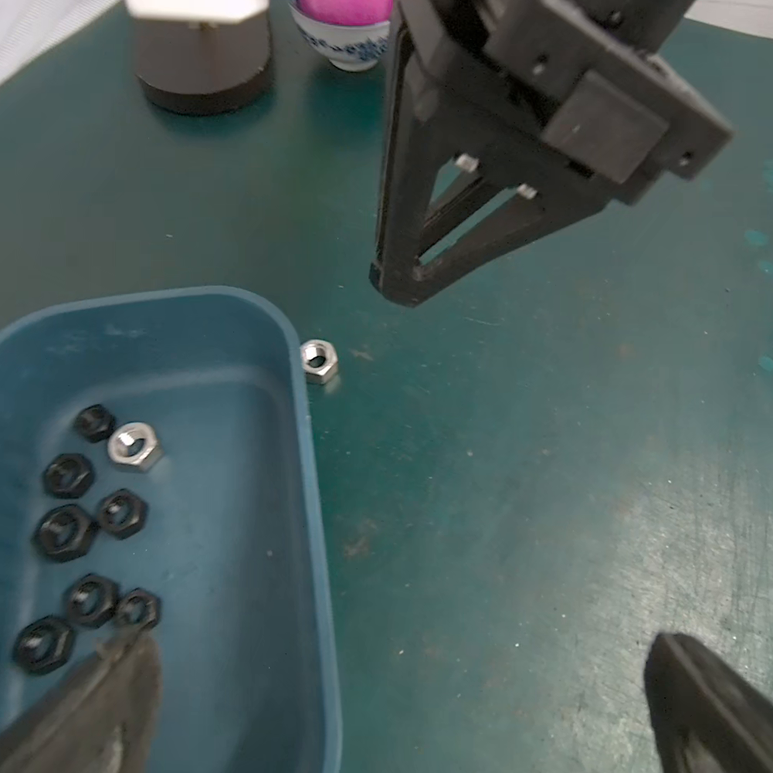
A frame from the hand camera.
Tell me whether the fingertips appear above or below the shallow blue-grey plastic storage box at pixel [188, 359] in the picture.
below
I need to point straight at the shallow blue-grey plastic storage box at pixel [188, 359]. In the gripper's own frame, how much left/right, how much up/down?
126 millimetres to the left, 44 millimetres down
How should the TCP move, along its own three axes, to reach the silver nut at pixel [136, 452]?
150 millimetres to the left, 82 millimetres down, 178 millimetres forward
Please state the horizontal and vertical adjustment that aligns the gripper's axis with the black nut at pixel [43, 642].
169 millimetres to the left, 129 millimetres down
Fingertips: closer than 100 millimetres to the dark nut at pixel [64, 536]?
nope
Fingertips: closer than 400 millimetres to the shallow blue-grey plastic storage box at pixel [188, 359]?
yep
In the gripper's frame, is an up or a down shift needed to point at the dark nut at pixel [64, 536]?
down
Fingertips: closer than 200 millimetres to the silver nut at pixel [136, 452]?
nope
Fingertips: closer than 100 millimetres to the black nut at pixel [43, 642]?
nope
